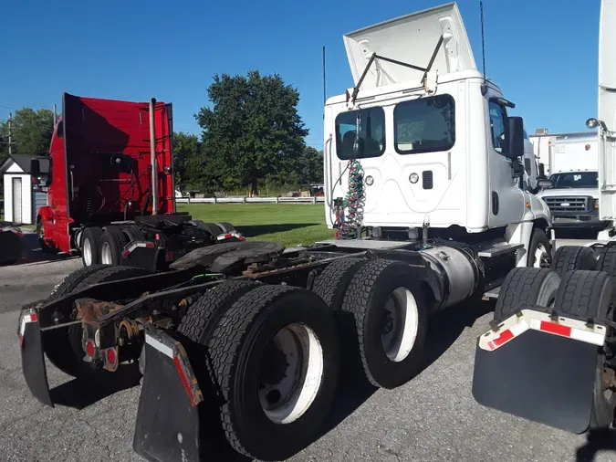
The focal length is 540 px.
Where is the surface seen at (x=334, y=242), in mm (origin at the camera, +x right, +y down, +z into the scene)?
(298, 128, 6020)

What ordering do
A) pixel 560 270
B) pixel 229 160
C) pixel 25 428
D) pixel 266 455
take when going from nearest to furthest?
pixel 266 455, pixel 25 428, pixel 560 270, pixel 229 160

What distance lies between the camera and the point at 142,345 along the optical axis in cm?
342

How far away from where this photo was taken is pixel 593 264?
211 inches

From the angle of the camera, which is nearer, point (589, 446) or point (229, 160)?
point (589, 446)

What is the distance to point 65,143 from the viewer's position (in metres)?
11.0

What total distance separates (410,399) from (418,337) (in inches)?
23.5

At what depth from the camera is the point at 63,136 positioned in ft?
36.9

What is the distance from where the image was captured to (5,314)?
7.40 metres

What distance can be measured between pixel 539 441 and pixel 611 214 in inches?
127

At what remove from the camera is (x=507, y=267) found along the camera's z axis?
22.7 feet

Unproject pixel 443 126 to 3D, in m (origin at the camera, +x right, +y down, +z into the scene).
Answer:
(1.55, -1.19, 6.11)

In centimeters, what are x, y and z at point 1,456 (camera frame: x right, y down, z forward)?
(-196, 144, 343)

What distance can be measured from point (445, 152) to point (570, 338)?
3429 millimetres

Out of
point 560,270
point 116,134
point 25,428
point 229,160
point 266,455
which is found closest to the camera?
point 266,455

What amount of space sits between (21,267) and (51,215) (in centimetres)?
167

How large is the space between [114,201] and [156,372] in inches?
397

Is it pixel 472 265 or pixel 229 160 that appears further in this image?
pixel 229 160

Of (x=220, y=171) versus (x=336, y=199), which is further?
(x=220, y=171)

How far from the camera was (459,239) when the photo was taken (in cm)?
673

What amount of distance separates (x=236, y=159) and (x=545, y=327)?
6291 cm

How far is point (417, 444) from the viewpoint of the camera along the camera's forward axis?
352 centimetres

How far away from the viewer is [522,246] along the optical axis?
6.90 metres
